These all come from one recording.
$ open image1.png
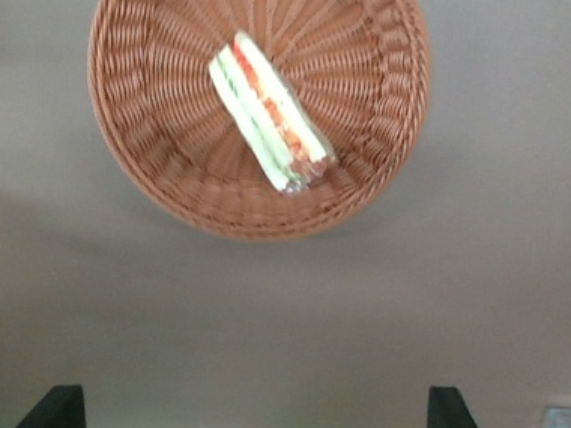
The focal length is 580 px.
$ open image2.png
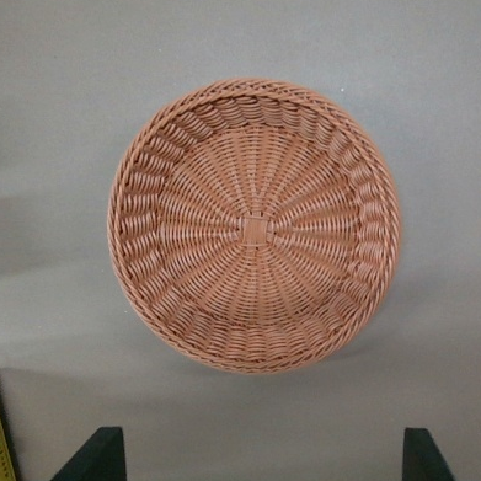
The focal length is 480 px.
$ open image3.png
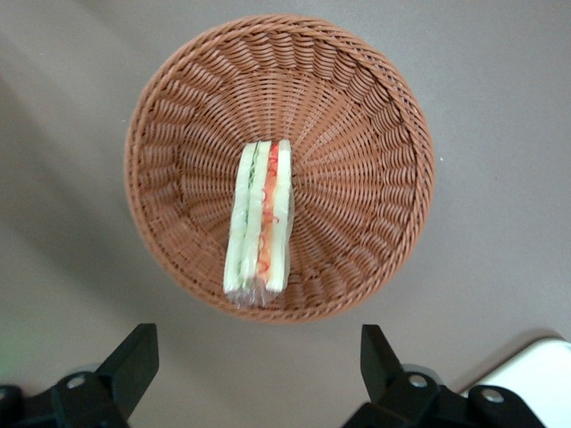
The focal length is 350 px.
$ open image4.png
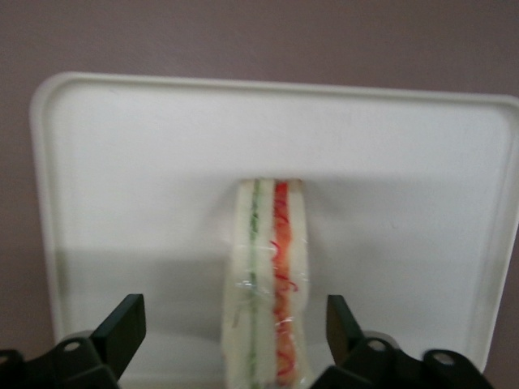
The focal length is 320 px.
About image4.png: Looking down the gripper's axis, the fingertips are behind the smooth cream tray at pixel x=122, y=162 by 9.3 centimeters.
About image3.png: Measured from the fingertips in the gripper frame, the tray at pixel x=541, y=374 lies 32.4 centimeters right, 18.0 centimeters down and 23.1 centimeters forward.
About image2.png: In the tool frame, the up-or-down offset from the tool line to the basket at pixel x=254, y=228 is 5.2 centimeters up.
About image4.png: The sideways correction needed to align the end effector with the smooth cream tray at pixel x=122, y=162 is 9.6 centimeters left.
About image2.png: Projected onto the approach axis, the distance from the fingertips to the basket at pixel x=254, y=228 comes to 36.2 centimeters.
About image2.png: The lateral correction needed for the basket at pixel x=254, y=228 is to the left.
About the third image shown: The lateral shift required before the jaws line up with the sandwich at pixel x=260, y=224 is 1.1 centimeters left.
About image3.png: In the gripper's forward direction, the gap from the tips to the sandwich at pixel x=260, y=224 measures 13.9 centimeters.
